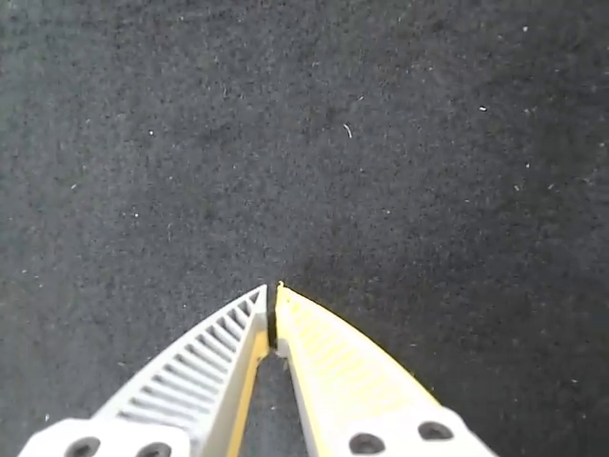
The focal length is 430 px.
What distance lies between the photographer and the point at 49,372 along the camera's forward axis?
0.137m

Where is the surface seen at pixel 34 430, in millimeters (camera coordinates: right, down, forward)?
(-82, 66, 136)

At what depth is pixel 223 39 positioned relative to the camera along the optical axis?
0.463ft

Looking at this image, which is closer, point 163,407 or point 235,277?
point 163,407

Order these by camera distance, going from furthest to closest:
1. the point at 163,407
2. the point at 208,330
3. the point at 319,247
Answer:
the point at 319,247 > the point at 208,330 > the point at 163,407

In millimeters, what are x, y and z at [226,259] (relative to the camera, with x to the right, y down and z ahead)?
(-21, 11, 134)

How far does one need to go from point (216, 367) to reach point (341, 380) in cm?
2.7

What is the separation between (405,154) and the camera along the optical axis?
0.132 metres

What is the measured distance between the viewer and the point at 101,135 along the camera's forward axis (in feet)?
0.468

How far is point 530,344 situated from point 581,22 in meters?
0.097

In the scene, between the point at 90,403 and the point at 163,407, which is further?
the point at 90,403

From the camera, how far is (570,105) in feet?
0.422

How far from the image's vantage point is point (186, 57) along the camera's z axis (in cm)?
14.2

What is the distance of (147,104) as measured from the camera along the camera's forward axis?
0.142m

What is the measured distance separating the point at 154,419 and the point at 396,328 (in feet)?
0.242

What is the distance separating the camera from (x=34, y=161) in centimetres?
14.4

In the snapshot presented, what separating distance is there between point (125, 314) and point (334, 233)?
70 mm

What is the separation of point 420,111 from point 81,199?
11.1cm

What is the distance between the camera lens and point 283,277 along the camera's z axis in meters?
0.132

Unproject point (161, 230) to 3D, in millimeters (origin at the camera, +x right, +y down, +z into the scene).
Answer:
(-42, 3, 137)

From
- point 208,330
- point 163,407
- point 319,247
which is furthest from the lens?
point 319,247
